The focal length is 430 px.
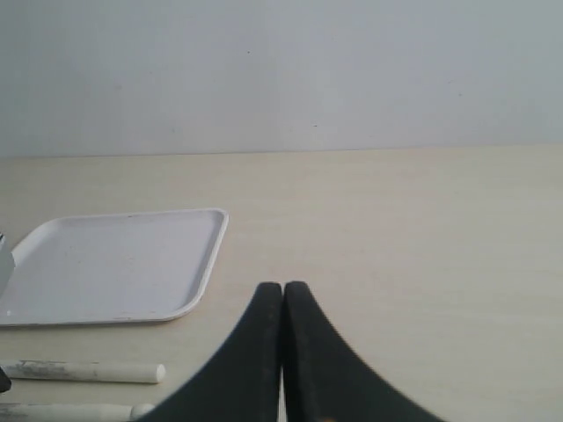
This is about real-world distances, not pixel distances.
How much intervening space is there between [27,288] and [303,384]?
0.486 meters

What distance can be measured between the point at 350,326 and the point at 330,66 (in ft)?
1.264

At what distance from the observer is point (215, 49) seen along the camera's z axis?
0.631m

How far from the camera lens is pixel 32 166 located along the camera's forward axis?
78.9 cm

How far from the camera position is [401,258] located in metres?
0.435

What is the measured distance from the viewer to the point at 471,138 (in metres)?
0.636

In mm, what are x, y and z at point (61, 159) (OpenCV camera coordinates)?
(-400, -63, 799)

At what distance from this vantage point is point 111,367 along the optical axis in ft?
1.171

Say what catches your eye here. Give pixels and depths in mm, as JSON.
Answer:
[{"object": "pale wall", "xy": [265, 71], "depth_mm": 636}]

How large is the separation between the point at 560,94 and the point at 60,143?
2.565 feet

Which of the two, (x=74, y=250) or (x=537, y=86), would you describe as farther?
(x=537, y=86)

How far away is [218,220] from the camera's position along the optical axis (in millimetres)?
537

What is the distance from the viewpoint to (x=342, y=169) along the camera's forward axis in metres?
0.624

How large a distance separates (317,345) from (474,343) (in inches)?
11.91

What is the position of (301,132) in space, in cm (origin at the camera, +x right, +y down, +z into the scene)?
(3.3, -9.6, 67.7)

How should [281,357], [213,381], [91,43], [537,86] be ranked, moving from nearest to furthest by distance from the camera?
[213,381] < [281,357] < [537,86] < [91,43]

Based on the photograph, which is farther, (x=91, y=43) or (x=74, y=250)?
(x=91, y=43)

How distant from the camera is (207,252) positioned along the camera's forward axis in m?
0.481
